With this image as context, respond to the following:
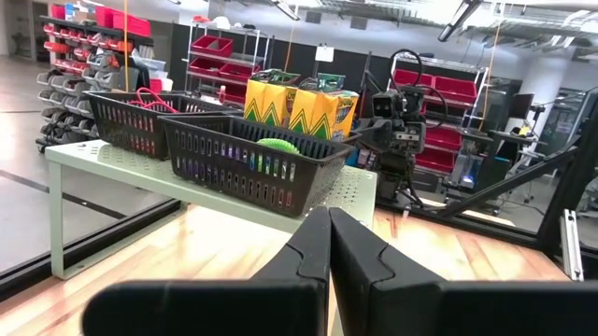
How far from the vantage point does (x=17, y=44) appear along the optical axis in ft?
14.101

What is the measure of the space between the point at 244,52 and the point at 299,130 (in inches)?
185.66

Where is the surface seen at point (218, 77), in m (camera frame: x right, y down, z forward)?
(-1.165, -1.314, 4.221)

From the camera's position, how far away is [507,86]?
375.4 centimetres

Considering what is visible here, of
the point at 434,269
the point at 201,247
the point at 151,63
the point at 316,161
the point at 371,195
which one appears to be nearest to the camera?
the point at 316,161

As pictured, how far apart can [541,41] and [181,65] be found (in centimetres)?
481.1

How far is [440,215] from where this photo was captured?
2.365ft

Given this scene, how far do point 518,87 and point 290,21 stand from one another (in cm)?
323.2

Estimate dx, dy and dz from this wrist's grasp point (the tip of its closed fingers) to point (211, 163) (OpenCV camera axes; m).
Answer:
(-0.084, -0.025, 0.141)

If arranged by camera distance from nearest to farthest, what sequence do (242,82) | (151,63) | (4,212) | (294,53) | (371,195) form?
1. (371,195)
2. (4,212)
3. (151,63)
4. (242,82)
5. (294,53)

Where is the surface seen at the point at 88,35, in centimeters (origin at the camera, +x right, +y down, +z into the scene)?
(-179.5, -114.5, 251.9)

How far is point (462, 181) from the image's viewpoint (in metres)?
3.701

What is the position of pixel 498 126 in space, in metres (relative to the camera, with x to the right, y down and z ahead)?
(2.468, -0.557, 3.758)

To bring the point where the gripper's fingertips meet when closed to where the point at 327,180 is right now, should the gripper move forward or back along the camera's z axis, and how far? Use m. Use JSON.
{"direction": "forward", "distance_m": 0.160}

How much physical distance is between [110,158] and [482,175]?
3.980 metres

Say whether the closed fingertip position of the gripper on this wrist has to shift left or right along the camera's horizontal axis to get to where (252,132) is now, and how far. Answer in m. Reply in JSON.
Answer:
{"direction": "left", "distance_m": 0.066}

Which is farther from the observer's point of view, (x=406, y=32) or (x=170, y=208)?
(x=406, y=32)

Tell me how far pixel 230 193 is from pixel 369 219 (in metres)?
0.124

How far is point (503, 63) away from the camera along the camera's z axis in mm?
3827

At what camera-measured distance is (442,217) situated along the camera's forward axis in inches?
28.29

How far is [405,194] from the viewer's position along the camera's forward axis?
760 mm

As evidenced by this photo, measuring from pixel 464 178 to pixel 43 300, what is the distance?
13.383 feet

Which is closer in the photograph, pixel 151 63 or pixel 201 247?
pixel 201 247

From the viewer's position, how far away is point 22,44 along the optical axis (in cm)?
431.6

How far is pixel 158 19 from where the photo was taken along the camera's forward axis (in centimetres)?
461.1

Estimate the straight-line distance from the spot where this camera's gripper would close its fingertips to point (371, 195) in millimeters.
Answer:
241
